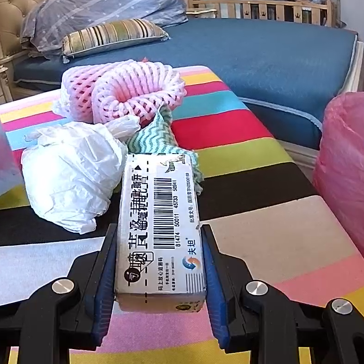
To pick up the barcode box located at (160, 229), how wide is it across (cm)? 3.4
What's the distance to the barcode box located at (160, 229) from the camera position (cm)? 11.4
